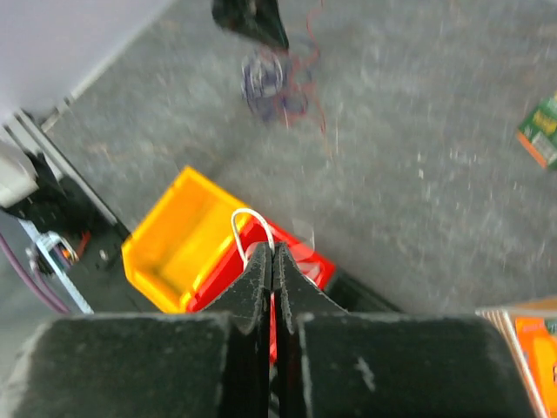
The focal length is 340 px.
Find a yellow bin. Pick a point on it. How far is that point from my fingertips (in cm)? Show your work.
Where the fingertips would meet: at (271, 251), depth ≈ 14.9 cm
Yellow bin: at (171, 254), depth ≈ 50.9 cm
Forward = object depth − fingertip depth = 50.9 − 14.9 = 36.0 cm
Right of the fingertips ≈ -15.6 cm
Down from the fingertips ≈ 5.0 cm
Distance = √(forward² + right² + down²) = √(36.0² + (-15.6)² + 5.0²) = 39.6 cm
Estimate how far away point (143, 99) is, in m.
0.62
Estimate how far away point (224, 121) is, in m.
0.57
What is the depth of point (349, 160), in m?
0.50
